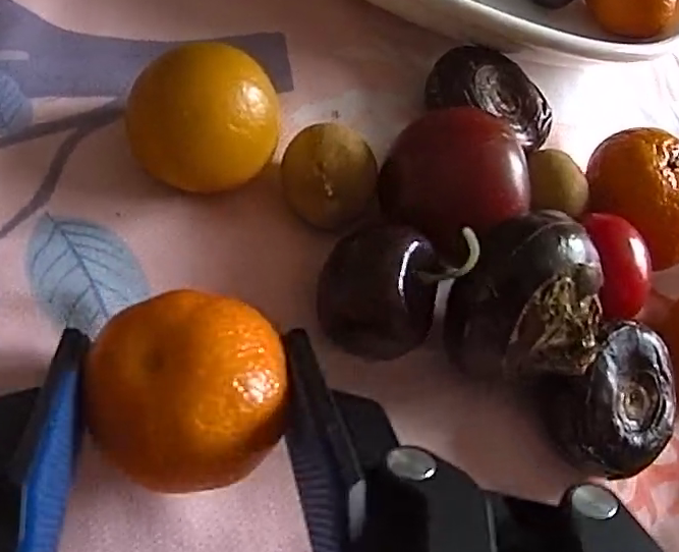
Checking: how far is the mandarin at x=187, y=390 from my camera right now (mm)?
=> About 99 mm from the camera.
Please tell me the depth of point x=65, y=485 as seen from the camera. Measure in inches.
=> Around 3.7 in.
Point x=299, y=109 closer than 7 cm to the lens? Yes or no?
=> No.
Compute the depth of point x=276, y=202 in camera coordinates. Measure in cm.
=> Its depth is about 15.9 cm.
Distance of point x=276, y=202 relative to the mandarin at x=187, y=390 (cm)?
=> My estimate is 7.2 cm.
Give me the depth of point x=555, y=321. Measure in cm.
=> Estimated at 12.8 cm.
